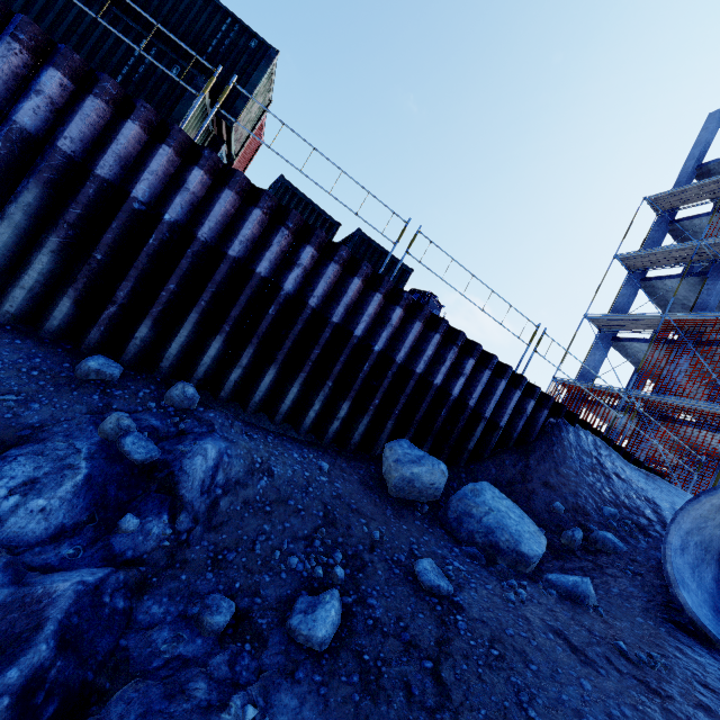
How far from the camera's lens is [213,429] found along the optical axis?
487 cm

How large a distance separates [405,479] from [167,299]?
4.67 m

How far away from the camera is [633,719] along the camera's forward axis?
9.43ft

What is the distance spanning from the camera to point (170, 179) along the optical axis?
18.1 feet

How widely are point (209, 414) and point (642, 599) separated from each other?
6.43m

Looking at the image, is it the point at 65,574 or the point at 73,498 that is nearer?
the point at 65,574

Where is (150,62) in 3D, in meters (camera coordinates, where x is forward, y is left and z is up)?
(8.20, 4.78, 6.77)

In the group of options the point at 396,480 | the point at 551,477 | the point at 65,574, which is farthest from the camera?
the point at 551,477

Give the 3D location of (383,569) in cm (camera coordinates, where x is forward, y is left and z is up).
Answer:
(411, -26, -239)

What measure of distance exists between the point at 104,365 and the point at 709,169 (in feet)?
103

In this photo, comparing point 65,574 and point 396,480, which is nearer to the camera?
point 65,574

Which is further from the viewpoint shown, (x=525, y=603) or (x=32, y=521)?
(x=525, y=603)

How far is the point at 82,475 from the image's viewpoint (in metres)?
3.53

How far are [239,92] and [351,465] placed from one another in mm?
10554

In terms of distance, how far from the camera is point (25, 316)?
5.05 meters

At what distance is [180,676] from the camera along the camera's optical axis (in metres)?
2.54

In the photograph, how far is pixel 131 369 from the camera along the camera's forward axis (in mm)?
5438

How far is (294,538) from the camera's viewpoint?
13.6ft

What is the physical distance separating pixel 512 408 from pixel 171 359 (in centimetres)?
697

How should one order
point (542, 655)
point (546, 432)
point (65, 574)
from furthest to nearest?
point (546, 432) → point (542, 655) → point (65, 574)

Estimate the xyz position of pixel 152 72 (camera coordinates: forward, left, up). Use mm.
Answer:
(8250, 4757, 6587)

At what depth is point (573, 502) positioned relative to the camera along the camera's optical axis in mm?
6961

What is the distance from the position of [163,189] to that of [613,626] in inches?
323
